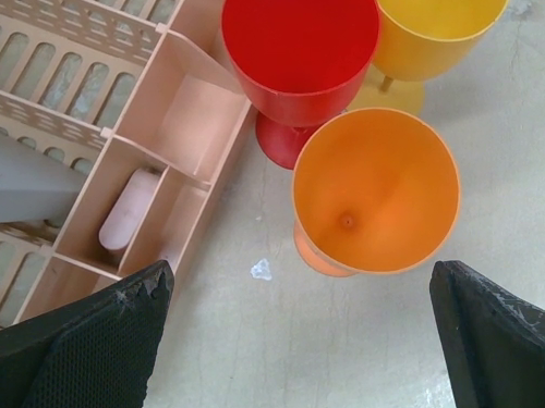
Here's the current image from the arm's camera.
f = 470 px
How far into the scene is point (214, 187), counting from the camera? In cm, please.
Roughly 34.7 cm.
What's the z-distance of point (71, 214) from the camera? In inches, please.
11.8 in or so.
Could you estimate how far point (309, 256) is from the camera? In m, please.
It's roughly 0.375 m from the lens.
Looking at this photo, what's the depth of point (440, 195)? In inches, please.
It's 9.3 in away.
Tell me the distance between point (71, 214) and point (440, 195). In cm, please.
Roughly 21.7 cm in a straight line.
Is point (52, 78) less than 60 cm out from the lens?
Yes
